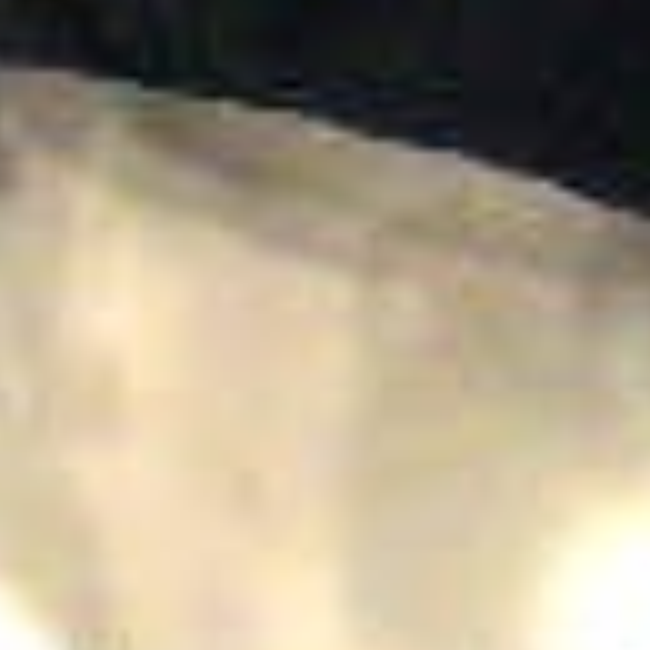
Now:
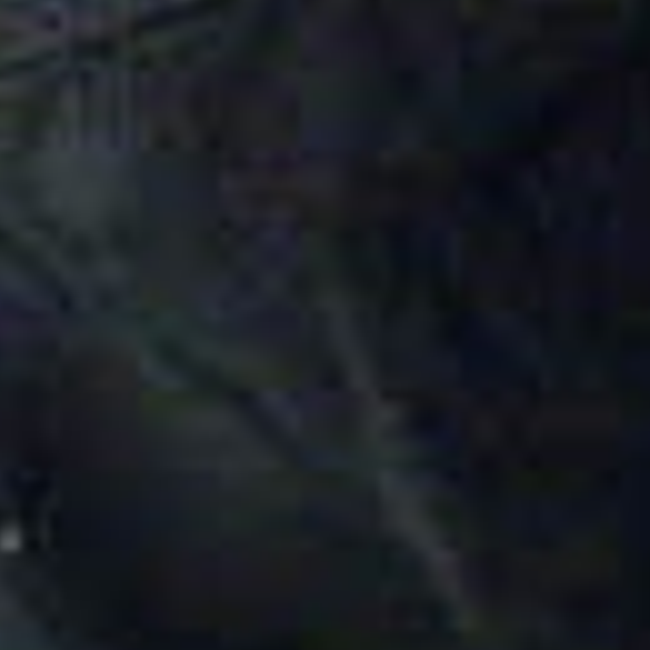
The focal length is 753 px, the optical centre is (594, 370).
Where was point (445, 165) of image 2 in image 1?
moved
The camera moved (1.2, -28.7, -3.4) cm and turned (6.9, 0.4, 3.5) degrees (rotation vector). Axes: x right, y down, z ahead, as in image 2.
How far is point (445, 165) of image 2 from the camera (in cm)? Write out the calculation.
In image 1: it moved, so can't triangulate
Depth by eye: about 8.4 cm
